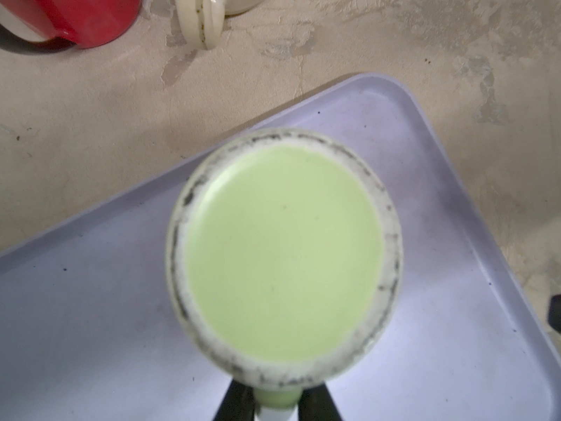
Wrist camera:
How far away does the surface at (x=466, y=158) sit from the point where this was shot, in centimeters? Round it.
Estimated at 18 cm.
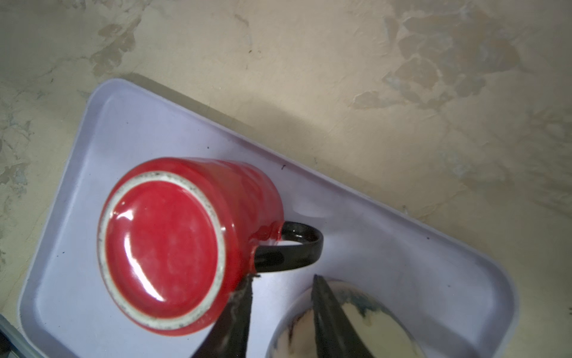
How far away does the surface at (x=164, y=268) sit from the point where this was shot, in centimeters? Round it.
Estimated at 9 cm.
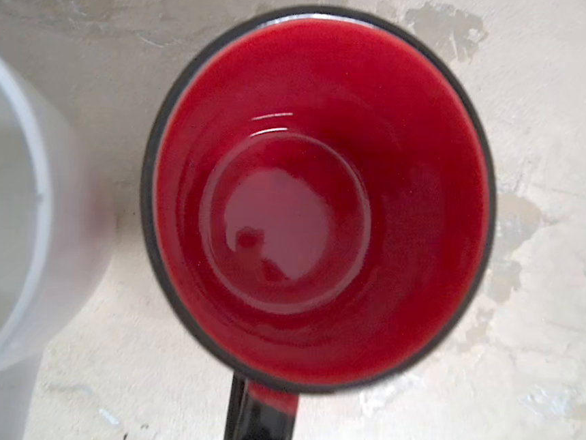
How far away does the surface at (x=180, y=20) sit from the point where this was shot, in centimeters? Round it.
Estimated at 20 cm.
